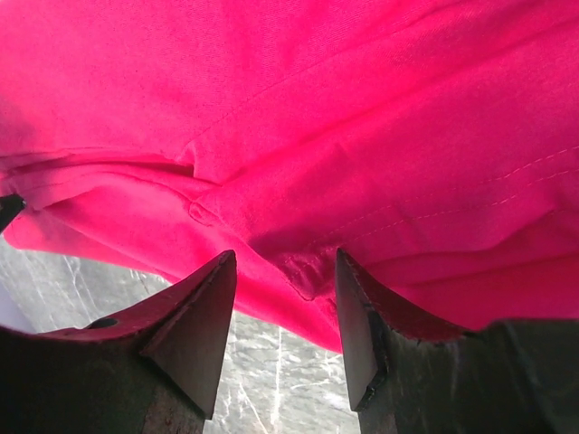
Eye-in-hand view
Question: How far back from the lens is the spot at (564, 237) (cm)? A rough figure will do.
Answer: 11 cm

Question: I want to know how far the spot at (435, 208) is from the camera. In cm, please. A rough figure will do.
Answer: 12 cm

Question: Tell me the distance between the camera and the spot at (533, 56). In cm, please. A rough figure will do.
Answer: 9 cm

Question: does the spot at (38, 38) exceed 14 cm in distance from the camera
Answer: yes

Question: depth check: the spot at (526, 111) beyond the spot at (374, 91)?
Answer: no

